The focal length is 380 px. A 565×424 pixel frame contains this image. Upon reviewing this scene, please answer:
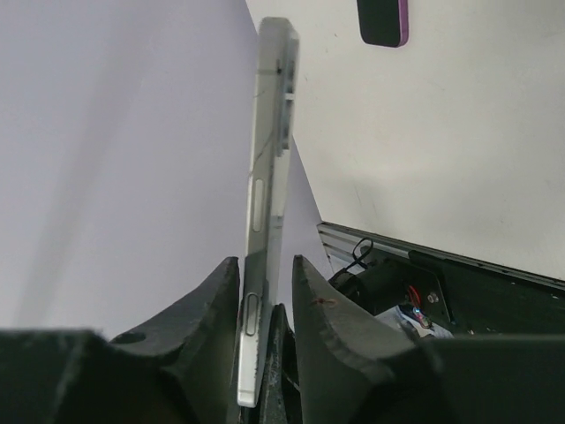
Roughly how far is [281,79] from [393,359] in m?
0.088

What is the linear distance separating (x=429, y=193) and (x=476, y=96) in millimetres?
129

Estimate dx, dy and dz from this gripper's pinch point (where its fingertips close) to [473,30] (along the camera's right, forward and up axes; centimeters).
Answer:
(14.7, 13.6, 15.3)

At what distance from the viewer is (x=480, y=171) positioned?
1.092 feet

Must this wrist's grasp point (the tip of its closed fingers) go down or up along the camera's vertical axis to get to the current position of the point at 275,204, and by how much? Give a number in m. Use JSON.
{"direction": "up", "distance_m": 0.022}

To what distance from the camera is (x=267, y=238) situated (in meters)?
0.124

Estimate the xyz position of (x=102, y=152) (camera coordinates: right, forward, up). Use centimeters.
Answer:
(-34.1, 71.2, 11.3)

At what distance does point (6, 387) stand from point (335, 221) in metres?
0.705

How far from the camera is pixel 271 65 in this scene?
10.9cm

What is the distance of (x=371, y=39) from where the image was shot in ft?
1.290

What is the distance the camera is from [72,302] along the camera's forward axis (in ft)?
2.386

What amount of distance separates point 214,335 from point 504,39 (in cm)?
28.9

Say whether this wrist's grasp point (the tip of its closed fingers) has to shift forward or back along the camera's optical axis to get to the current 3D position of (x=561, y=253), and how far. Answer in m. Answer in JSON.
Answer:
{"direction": "forward", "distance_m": 0.137}

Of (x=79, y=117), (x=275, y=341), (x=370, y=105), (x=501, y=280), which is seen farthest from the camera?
(x=79, y=117)

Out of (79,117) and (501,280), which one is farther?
(79,117)

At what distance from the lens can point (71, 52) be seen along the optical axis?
2.222ft

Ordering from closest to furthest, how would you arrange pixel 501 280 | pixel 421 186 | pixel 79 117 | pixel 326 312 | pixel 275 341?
1. pixel 326 312
2. pixel 275 341
3. pixel 501 280
4. pixel 421 186
5. pixel 79 117

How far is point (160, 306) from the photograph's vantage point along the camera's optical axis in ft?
2.539

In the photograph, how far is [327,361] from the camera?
6.6 cm

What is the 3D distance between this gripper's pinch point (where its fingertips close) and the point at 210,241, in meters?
0.656

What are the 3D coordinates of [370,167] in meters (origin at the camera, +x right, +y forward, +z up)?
(0.117, 0.516, 0.060)

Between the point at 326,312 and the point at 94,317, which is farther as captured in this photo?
the point at 94,317

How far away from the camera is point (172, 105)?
2.416 ft

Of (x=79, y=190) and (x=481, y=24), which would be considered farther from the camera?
(x=79, y=190)

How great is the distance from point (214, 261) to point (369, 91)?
48.9 cm

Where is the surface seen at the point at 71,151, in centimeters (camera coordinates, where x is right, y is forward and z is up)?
(-39.5, 69.7, 11.3)

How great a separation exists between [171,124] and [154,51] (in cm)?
13.8
